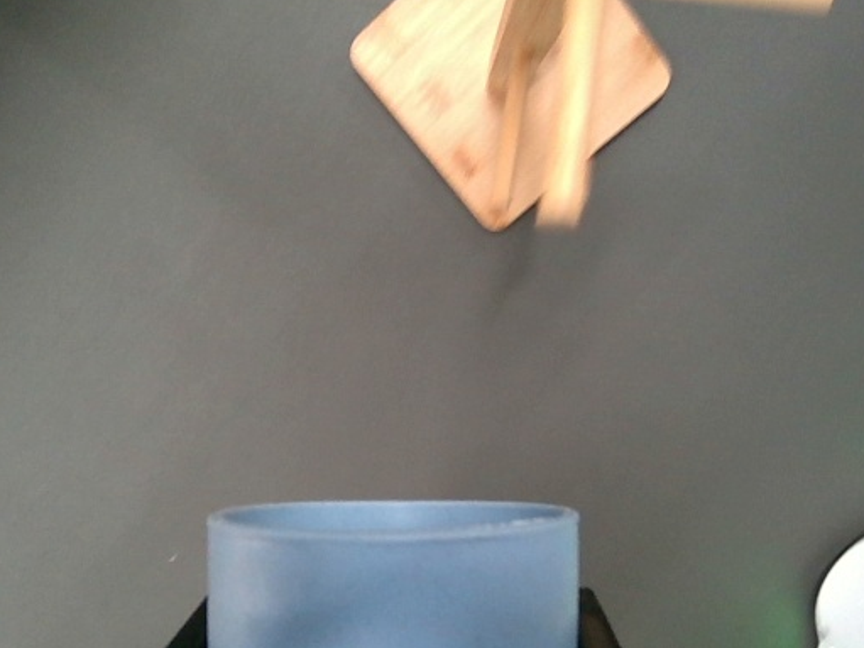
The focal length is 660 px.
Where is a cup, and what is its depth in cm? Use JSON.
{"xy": [391, 637], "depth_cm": 11.1}
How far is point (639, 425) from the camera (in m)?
0.520
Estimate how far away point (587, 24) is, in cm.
14.8
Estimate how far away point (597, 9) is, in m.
0.149
